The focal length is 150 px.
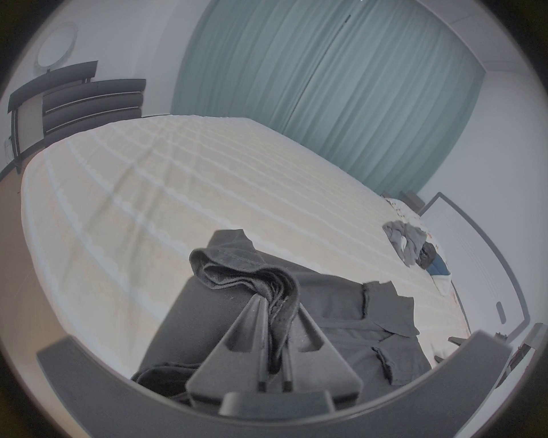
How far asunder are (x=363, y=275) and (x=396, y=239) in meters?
0.36

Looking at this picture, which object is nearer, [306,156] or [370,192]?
[306,156]

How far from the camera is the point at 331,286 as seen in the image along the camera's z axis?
20.8 cm

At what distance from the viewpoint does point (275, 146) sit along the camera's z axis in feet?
2.42

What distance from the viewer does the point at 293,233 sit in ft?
0.94

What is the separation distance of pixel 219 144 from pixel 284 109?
3.992 ft

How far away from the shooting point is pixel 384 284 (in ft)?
0.88

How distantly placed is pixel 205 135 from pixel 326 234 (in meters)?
0.52

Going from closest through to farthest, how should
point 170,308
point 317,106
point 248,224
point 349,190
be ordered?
point 170,308 → point 248,224 → point 349,190 → point 317,106

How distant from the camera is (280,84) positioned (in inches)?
44.94

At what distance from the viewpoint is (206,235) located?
20.3 cm

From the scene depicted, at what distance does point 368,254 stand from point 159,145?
0.63 meters

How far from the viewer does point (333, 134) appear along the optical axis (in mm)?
1286

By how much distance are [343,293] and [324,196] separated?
358 millimetres

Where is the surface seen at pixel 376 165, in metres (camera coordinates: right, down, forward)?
(1.096, -0.572, 1.319)

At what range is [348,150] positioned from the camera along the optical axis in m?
1.33

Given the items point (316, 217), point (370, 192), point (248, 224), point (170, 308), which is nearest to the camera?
point (170, 308)

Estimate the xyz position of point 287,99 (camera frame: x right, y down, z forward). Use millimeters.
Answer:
(141, -1181, 1211)

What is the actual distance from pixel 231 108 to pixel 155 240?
5.843 feet

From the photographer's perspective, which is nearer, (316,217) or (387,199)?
(316,217)

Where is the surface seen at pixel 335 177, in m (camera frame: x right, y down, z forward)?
(0.368, -0.248, 0.817)

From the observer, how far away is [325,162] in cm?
101.8

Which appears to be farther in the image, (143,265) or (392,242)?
(392,242)
